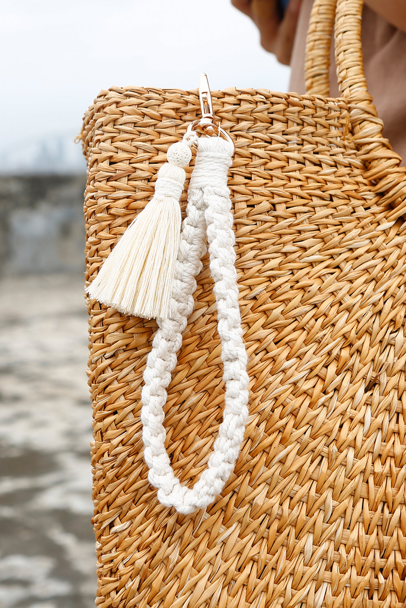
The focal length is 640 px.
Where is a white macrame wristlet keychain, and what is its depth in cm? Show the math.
Position in the image: (170, 299)
Edges: (185, 512), (200, 77)
Span in the image = √((200 − 185)² + (512 − 77)²) = 435 px
Actual span ≈ 20.7 cm
Distance from the camera = focal length × actual span ÷ span in the image = 640 × 20.7 ÷ 435 = 30.5 cm
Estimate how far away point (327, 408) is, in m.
0.322
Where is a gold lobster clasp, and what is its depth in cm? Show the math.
Position in the image: (207, 114)
Edges: (201, 72), (211, 135)
Span in the image = √((211 − 201)² + (135 − 72)²) = 64 px
Actual span ≈ 3.1 cm
Distance from the camera = focal length × actual span ÷ span in the image = 640 × 3.1 ÷ 64 = 31.0 cm
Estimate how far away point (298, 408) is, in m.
0.321
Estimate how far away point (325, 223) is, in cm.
33.9
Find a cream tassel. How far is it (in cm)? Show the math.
Position in the image: (147, 247)
Edges: (124, 312), (188, 138)
Span in the image = √((188 − 124)² + (312 − 138)²) = 185 px
Actual span ≈ 8.8 cm
Distance from the camera = focal length × actual span ÷ span in the image = 640 × 8.8 ÷ 185 = 30.4 cm
